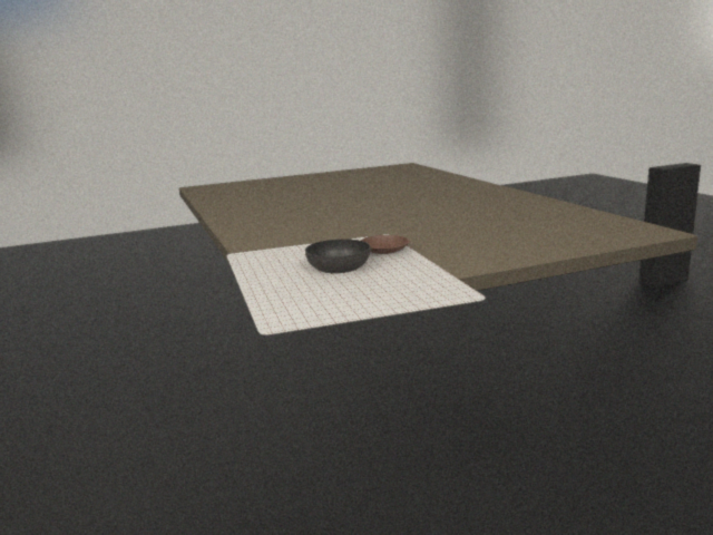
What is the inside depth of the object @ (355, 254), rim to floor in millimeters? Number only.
29
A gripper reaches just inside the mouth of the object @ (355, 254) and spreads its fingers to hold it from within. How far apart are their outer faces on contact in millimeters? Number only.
110
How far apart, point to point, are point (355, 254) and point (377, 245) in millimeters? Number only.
165
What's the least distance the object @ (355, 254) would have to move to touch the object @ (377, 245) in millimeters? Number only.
19
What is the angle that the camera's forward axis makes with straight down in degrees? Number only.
73
